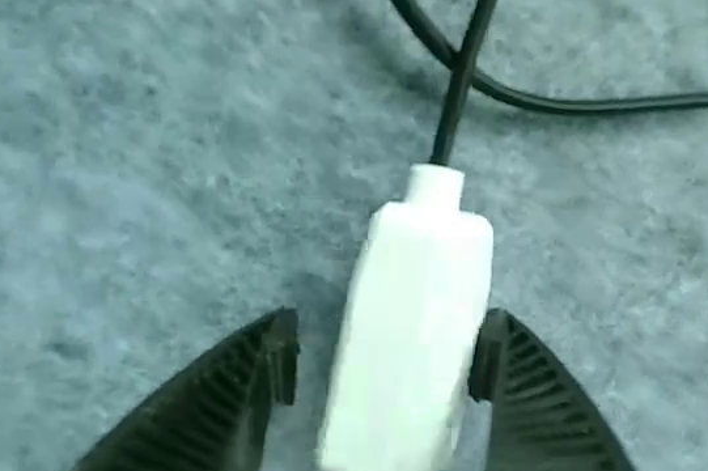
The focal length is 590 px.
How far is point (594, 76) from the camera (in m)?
0.120
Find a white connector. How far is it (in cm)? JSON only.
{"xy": [418, 302], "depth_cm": 10.4}
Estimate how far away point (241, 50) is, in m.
0.109
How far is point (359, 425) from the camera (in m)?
0.106
